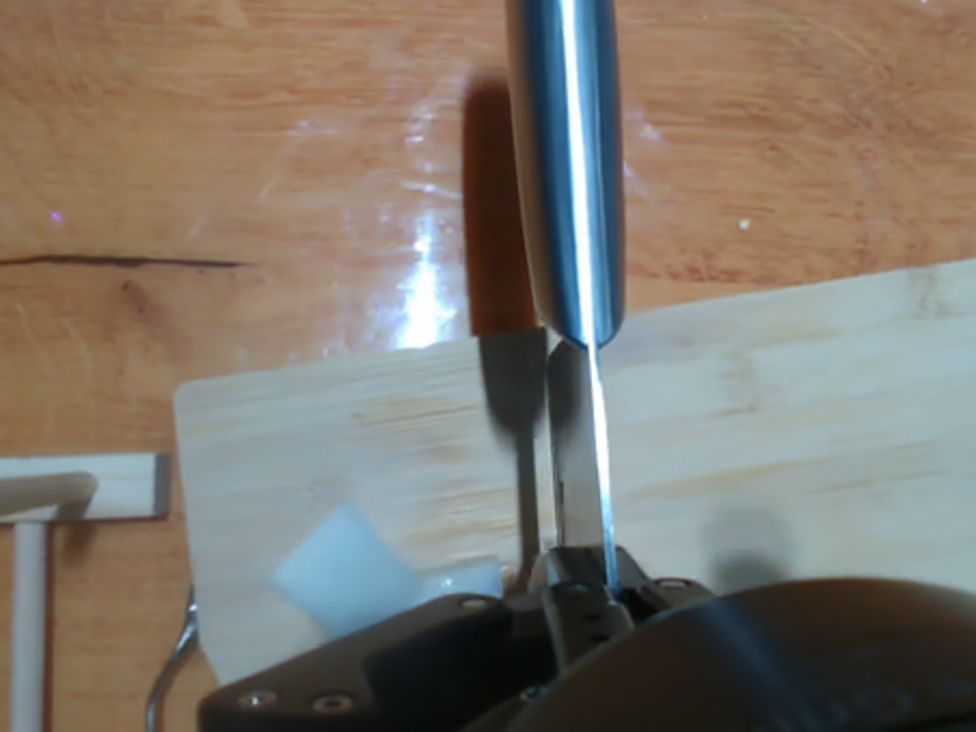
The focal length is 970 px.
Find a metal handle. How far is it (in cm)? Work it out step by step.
Pixel: (566, 98)
Endpoints: (517, 152), (620, 147)
Apparent size = √((620 - 517)² + (152 - 147)²) = 103 px
Physical size ≈ 1.9 cm
Distance from the camera = focal length × physical size / apparent size = 970 × 1.9 / 103 = 17.9 cm
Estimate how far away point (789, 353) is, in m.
0.305
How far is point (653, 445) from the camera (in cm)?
30.2
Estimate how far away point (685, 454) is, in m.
0.302
